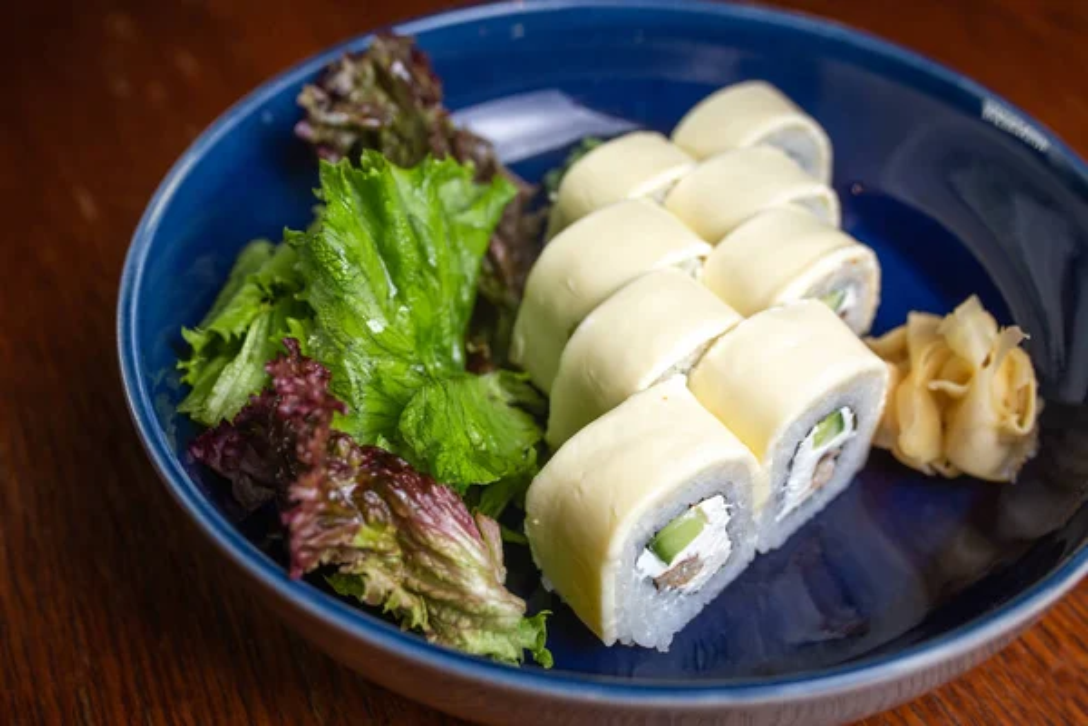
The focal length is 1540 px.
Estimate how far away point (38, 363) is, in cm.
36.0
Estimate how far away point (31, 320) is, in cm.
37.1
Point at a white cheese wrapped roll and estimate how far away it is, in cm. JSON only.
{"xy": [642, 514], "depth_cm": 28.2}
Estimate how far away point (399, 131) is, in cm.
36.8
